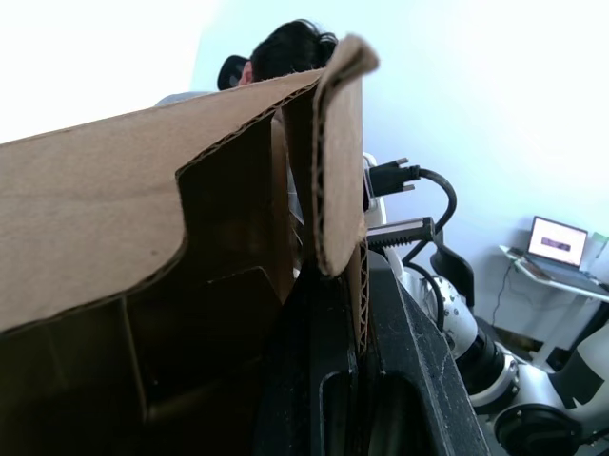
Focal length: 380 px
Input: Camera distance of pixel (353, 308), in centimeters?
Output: 6.8 cm
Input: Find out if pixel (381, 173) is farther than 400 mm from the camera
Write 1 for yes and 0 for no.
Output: 0
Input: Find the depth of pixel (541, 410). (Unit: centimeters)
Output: 31.1 cm
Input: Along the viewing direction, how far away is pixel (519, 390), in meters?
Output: 0.322 m
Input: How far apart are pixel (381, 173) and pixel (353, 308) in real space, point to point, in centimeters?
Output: 18.1 cm
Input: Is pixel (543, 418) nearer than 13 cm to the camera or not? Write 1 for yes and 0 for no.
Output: 0
